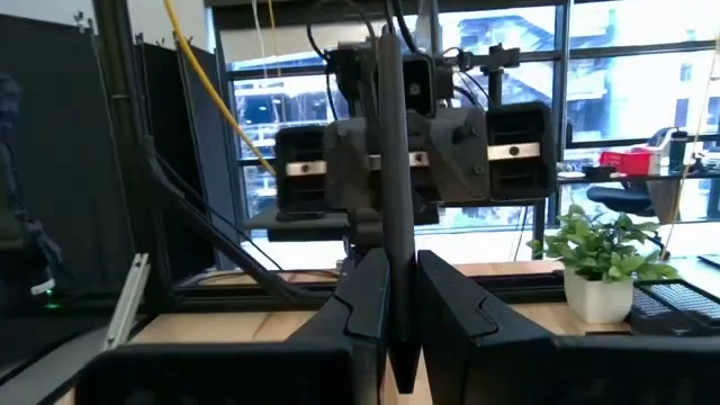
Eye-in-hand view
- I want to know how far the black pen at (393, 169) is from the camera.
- 11 centimeters
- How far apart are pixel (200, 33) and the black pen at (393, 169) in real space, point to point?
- 333 centimeters
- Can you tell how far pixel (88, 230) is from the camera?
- 211 centimeters
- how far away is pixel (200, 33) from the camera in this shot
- 286 centimeters
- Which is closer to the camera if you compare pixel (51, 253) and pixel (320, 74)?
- Pixel (51, 253)
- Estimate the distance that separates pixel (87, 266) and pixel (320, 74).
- 220 centimeters
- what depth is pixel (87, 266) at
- 211 centimeters
